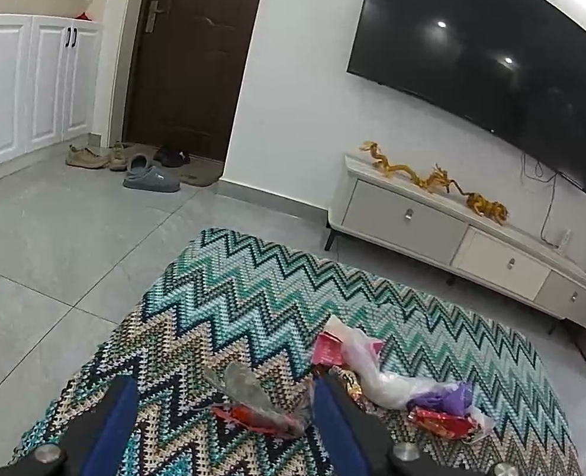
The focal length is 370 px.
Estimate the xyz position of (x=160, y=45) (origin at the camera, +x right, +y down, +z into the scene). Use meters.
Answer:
(-0.872, -1.427, 2.238)

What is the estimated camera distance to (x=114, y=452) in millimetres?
75

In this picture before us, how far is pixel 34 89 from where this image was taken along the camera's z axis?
5.109 feet

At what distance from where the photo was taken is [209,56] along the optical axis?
2.243m

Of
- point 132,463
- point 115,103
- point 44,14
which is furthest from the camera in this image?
point 115,103

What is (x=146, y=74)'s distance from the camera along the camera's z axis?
2333mm

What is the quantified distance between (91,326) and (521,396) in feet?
3.318

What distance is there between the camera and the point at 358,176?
1.566m

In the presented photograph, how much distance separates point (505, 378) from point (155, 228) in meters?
1.400

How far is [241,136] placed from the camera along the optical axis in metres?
1.864

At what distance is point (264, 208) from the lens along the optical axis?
1971 millimetres

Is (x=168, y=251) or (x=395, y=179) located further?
(x=395, y=179)

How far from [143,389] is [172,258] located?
110.3 centimetres

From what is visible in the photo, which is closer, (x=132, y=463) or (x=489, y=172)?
(x=132, y=463)

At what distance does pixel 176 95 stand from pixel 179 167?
61.2 cm

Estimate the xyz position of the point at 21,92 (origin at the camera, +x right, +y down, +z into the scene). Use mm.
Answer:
(-1409, -868, 1461)

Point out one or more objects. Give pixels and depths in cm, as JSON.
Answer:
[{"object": "purple scrap", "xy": [448, 396], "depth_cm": 30.9}, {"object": "dark door", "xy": [200, 35], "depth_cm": 219.2}, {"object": "white plastic bag", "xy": [374, 370], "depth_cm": 32.4}, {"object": "pink packet", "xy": [328, 347], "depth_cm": 34.8}]

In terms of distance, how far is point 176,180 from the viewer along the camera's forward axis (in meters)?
1.882
